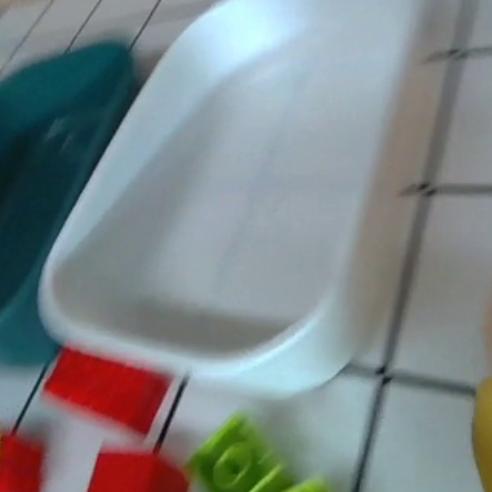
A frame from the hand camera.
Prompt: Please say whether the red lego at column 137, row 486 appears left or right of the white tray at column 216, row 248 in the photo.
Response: left

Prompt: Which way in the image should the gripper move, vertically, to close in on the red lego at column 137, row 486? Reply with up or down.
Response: down

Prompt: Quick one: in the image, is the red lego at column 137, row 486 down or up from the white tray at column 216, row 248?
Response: down

